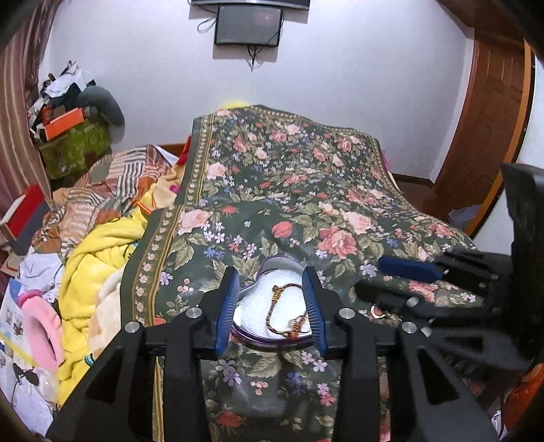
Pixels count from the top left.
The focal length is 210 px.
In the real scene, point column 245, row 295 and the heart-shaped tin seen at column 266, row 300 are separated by 2.3 centimetres, point to point.
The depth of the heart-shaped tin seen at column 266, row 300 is 20.1 centimetres.
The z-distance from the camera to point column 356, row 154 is 72.3 centimetres.
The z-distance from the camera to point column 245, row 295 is 20.6 centimetres.
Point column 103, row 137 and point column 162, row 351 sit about 167.5 centimetres from each other.
